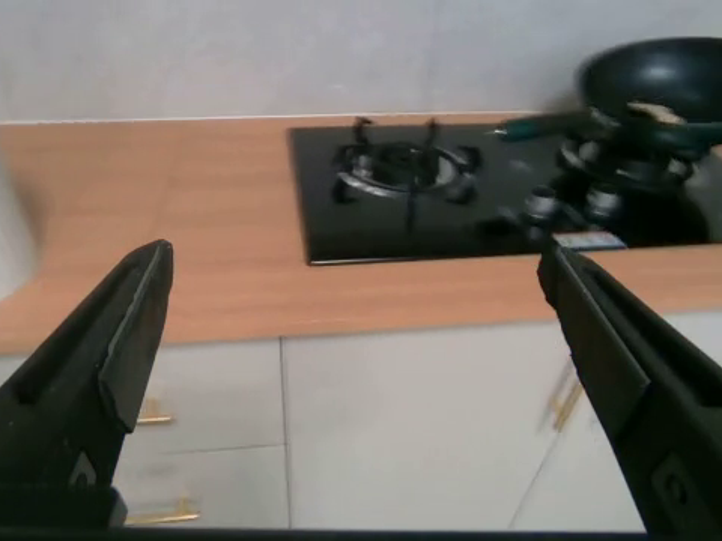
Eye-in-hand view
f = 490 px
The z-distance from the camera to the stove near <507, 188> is 724 millimetres.
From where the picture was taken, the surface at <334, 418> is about 623 millimetres away.
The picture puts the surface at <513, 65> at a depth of 959 millimetres.
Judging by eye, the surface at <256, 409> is 583 millimetres from the camera.
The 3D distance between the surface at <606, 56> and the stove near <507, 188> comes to 355 millimetres.
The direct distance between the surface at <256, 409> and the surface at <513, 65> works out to 795 millimetres.
